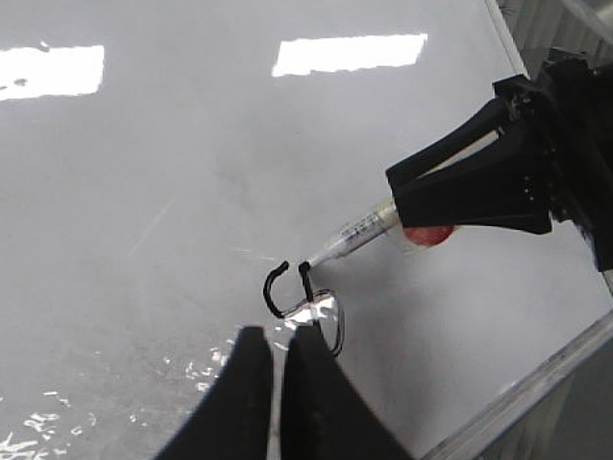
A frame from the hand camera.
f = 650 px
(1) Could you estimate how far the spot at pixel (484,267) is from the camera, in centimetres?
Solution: approximately 49.5 cm
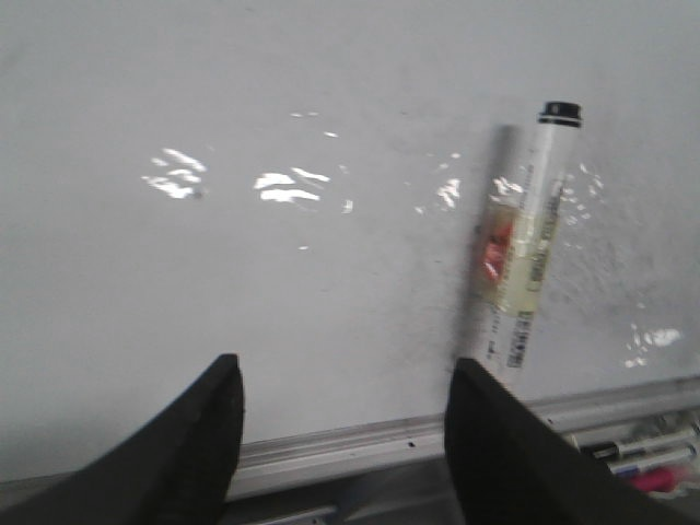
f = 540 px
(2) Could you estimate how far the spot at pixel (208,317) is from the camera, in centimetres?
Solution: approximately 18.8 cm
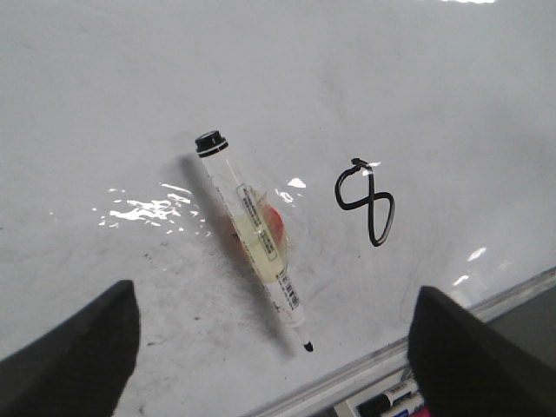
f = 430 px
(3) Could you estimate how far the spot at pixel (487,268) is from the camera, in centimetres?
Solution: approximately 37.3 cm
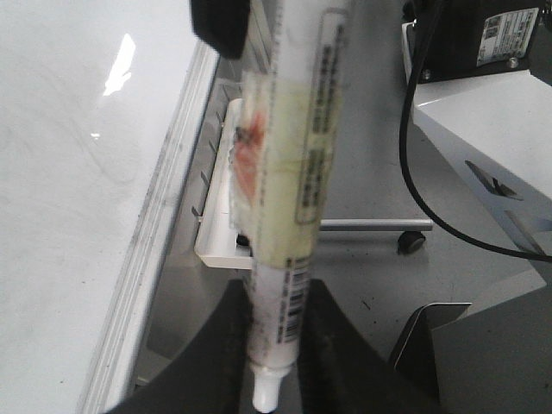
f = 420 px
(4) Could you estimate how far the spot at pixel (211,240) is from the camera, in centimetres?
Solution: approximately 41.3 cm
